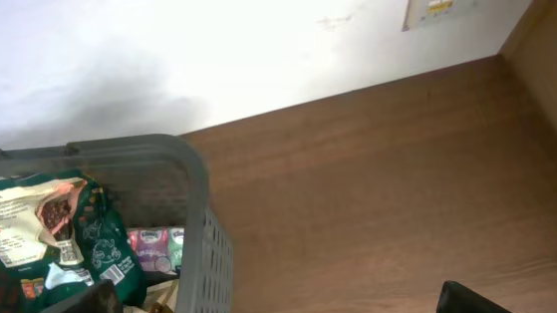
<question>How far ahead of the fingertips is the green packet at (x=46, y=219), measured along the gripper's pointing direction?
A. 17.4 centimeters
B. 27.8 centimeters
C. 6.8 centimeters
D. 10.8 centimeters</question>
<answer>B. 27.8 centimeters</answer>
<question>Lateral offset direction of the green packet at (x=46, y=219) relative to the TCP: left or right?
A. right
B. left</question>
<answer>B. left</answer>
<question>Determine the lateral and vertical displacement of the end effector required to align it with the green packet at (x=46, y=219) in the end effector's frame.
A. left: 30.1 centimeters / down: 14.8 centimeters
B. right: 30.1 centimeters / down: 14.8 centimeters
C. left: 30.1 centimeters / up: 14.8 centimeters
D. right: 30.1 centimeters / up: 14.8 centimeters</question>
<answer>A. left: 30.1 centimeters / down: 14.8 centimeters</answer>
